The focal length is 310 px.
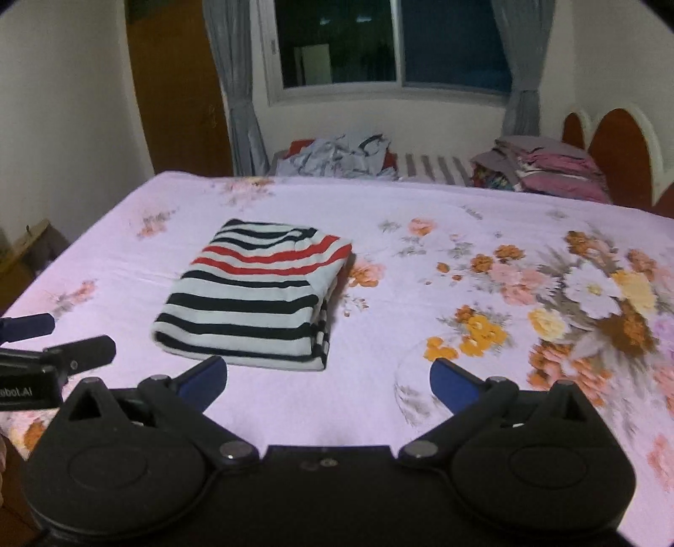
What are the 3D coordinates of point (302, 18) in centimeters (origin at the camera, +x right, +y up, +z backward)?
(-19.5, 181.9, -153.4)

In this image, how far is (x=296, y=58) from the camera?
1.737 meters

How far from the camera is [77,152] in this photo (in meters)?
1.632

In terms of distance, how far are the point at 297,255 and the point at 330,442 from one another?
0.271m

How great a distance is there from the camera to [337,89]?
1.808 m

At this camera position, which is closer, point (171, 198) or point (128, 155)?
point (171, 198)

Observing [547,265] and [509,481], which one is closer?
[509,481]

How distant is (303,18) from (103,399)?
2364 mm

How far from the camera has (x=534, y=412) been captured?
0.062 metres

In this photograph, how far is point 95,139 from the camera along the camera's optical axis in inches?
69.67

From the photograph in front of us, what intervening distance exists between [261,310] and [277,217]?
328mm

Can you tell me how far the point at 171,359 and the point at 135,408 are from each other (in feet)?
1.056

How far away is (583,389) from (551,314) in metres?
0.131

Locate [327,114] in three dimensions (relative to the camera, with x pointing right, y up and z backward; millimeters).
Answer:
(-21, 1164, -1890)

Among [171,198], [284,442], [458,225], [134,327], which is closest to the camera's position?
[284,442]

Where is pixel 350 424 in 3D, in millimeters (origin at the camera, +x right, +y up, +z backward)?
(19, -134, -283)

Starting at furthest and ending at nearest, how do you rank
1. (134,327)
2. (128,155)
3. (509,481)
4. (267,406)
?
(128,155) > (134,327) > (267,406) > (509,481)

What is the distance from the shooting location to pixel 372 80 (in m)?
1.757

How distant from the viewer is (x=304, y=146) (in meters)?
1.785

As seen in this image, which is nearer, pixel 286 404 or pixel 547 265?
pixel 286 404

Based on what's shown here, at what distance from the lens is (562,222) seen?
551 mm

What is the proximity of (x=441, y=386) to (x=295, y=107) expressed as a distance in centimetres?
220.9

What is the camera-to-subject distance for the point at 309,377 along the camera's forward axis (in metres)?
0.330
